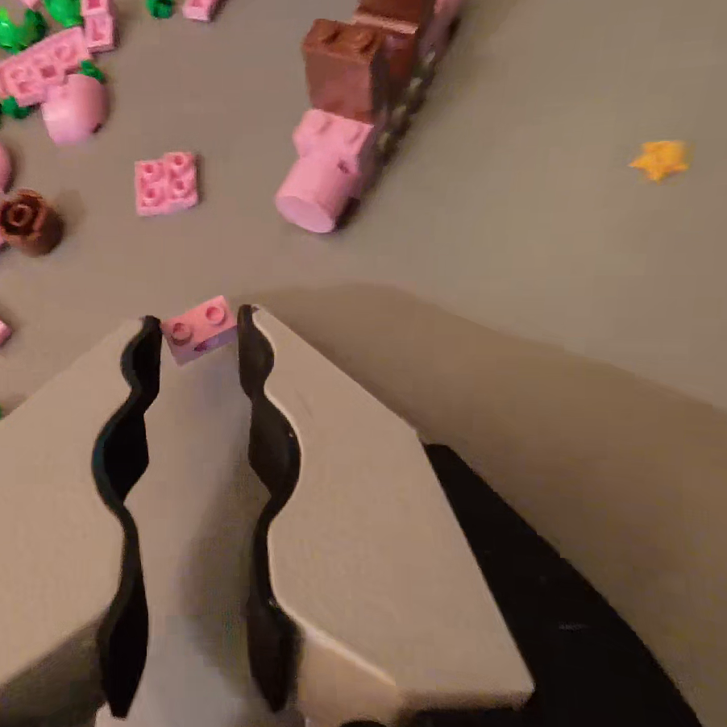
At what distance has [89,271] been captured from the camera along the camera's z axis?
0.17 m

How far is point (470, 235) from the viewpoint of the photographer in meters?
0.17

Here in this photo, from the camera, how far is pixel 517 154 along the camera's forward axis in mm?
175

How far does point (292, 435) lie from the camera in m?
0.10

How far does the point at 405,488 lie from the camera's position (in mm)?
93

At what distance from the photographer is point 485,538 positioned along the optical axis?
0.285ft

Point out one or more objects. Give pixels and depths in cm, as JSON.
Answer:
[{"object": "small orange star", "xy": [659, 159], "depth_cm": 17.0}, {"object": "small pink brick", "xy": [201, 329], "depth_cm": 14.1}, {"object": "grey table", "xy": [688, 372], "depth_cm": 15.6}]

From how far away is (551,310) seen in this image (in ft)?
0.53
